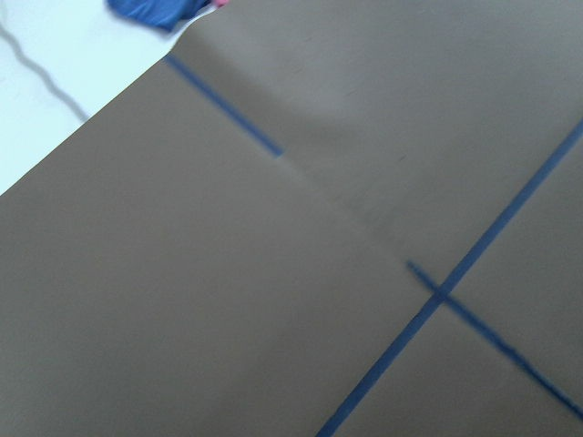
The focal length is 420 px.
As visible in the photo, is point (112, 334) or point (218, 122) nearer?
point (112, 334)

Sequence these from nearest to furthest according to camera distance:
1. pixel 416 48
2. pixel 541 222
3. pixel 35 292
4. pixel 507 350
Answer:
pixel 507 350, pixel 541 222, pixel 35 292, pixel 416 48

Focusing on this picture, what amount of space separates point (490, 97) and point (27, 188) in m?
0.486

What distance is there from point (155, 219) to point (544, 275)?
36.2 centimetres

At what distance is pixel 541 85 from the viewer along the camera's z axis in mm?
425

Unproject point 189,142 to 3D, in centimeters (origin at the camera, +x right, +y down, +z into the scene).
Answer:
(-10.6, -8.2, 44.2)

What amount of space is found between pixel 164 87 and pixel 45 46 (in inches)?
11.64

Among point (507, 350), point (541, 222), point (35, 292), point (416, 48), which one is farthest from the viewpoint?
point (416, 48)

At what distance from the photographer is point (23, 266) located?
0.418 meters

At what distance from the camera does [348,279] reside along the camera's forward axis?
38.3cm

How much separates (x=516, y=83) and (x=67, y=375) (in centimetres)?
51.6

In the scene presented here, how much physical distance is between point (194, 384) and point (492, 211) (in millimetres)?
310

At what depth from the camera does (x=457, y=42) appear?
0.450 meters

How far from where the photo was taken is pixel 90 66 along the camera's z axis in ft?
1.976

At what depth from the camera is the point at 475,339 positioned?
35.7cm

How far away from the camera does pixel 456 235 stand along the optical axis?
386mm

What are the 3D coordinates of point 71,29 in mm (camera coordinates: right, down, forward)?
(-329, -286, 630)

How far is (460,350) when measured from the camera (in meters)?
0.356

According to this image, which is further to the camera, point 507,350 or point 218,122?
point 218,122

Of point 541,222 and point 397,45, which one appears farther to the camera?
point 397,45

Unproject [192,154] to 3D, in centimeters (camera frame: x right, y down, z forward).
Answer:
(-10.2, -6.9, 43.7)

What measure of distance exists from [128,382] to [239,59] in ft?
1.136

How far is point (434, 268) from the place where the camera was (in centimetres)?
37.8
